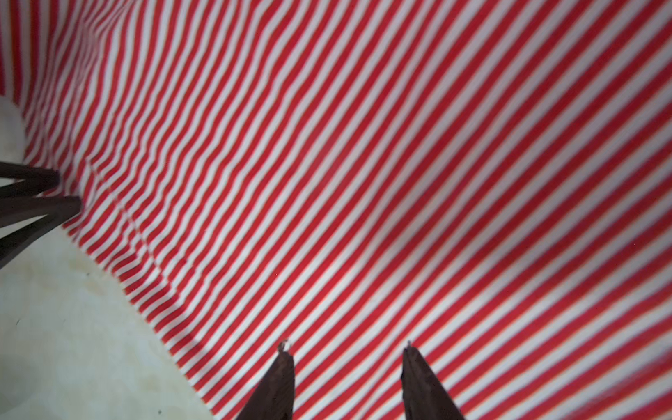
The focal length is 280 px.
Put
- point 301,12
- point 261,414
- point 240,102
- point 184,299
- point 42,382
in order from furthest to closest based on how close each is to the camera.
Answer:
point 42,382 > point 184,299 > point 240,102 > point 301,12 > point 261,414

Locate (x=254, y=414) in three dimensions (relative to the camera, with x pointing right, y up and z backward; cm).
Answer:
(-1.9, -4.6, -6.8)

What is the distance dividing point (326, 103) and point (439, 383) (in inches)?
4.88

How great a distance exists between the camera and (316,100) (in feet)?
0.48

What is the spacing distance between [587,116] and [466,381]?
125mm

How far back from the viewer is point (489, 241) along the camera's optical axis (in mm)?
124

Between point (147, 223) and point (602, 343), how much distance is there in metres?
0.27

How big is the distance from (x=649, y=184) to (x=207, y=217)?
0.22 meters

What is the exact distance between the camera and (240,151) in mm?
169

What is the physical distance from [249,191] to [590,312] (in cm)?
17.9

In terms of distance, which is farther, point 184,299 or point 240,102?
point 184,299

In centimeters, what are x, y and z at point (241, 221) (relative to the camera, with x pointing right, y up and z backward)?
(-5.9, -0.7, -17.7)

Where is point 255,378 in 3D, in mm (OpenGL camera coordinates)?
(-54, -107, -191)

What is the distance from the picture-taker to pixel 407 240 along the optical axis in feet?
0.46

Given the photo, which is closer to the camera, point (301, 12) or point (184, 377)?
point (301, 12)

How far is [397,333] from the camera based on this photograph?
0.484ft

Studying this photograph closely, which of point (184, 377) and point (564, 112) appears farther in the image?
point (184, 377)

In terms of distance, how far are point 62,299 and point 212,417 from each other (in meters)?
0.18

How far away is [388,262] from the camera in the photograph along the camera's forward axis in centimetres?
14.4

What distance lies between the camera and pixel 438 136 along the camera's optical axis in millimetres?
126

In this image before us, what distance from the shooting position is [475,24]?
115mm

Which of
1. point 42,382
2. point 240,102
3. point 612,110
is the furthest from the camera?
point 42,382

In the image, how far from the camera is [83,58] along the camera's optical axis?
0.694ft
